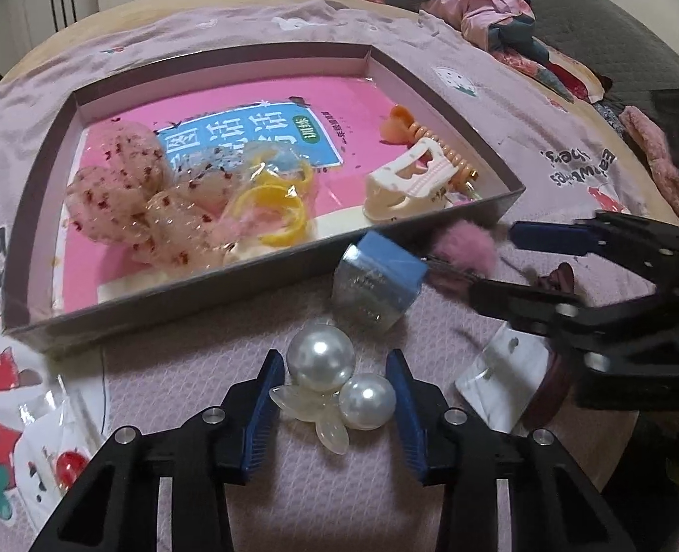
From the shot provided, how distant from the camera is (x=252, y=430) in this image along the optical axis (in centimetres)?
7.2

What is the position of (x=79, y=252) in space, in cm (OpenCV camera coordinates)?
(-14.9, -1.5, 12.7)

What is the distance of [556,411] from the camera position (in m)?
0.126

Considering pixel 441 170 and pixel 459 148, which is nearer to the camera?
pixel 441 170

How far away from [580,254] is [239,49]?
0.311 m

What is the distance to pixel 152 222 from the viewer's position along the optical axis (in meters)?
0.119

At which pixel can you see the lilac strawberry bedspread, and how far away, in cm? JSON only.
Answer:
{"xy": [314, 505], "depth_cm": 9.3}

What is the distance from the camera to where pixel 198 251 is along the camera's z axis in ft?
0.410

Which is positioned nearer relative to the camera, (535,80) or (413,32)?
(413,32)

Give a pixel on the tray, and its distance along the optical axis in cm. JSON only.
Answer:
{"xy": [215, 287], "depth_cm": 10.9}

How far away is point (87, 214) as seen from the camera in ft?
0.300

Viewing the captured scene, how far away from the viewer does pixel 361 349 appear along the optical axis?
0.436 feet

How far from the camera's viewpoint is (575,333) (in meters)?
0.084

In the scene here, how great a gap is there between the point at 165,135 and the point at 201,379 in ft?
0.584

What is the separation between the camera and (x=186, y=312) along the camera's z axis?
0.389ft

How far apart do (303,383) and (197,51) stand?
0.361 metres

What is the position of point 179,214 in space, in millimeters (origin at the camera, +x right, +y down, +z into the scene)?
(-73, -29, 124)

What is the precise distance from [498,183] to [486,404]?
0.502 feet

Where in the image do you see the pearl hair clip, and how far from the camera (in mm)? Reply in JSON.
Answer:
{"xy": [330, 382], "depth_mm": 97}
